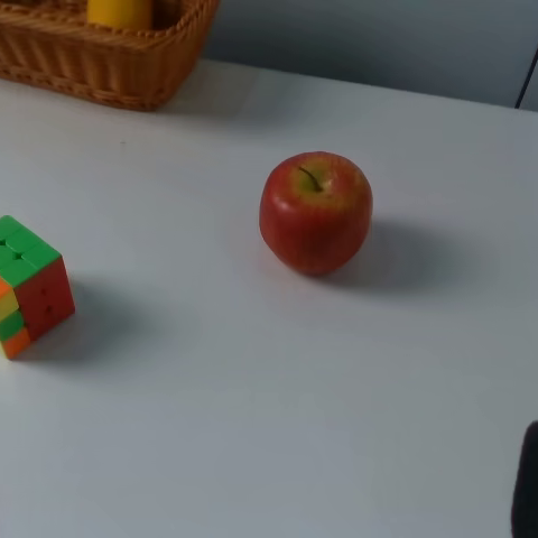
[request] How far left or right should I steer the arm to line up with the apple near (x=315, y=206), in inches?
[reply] 2.5 inches to the right
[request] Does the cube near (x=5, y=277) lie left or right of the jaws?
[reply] left
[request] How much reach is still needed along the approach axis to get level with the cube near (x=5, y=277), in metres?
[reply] 0.281 metres
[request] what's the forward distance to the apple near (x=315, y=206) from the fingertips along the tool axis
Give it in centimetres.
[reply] 32.7 centimetres
